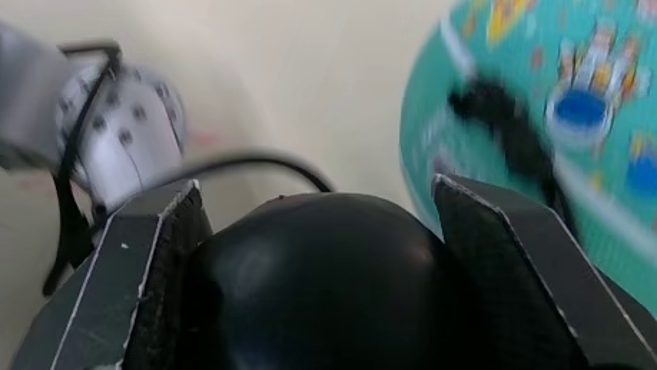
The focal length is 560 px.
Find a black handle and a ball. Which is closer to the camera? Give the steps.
Black handle: at (325, 324), depth ~ 7.1 cm
Ball: at (604, 93), depth ~ 19.8 cm
Compare the depths: 7.1 < 19.8
Closer: black handle
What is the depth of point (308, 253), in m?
0.078
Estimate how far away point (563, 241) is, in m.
0.067
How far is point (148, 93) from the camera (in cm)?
25.2
